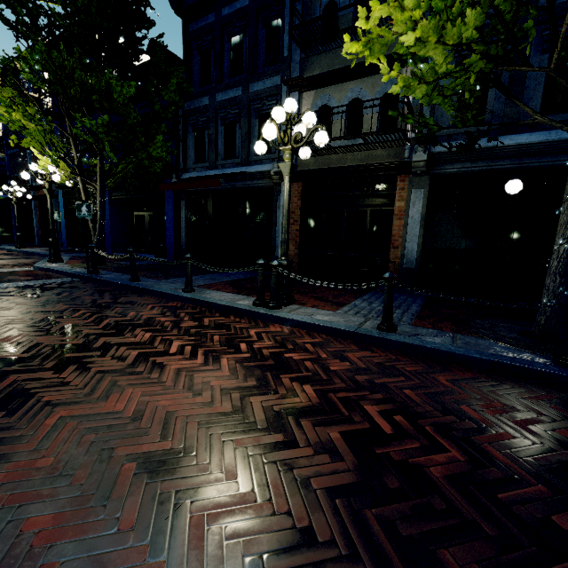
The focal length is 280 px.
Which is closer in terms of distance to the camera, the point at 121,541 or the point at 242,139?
the point at 121,541

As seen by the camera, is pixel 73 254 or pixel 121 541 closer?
pixel 121 541

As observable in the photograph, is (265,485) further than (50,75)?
No

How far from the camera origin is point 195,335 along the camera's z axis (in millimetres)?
4059

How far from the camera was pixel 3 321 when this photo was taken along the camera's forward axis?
4320mm

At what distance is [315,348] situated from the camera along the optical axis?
378 cm

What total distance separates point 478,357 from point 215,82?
1256 centimetres

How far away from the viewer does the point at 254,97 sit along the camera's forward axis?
9867mm

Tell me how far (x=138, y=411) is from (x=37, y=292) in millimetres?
5937

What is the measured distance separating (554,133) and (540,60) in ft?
5.56

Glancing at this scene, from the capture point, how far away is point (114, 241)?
15.1m

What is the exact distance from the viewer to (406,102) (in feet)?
21.8

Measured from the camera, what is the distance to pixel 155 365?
3123 millimetres

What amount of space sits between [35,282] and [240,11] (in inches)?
438

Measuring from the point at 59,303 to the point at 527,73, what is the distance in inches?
424

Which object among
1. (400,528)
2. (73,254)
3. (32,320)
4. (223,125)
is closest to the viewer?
(400,528)

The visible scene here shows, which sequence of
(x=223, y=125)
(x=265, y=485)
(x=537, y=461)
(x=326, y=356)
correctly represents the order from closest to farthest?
(x=265, y=485) → (x=537, y=461) → (x=326, y=356) → (x=223, y=125)

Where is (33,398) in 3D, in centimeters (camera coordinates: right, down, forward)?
(-213, 98, 242)

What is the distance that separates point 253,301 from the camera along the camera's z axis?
534cm

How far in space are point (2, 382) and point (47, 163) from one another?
928 cm

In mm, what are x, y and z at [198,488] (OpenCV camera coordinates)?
(-494, 1180, 1638)

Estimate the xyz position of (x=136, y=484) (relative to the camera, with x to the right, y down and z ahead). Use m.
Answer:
(-0.86, 1.16, 1.65)

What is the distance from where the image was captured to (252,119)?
1020cm
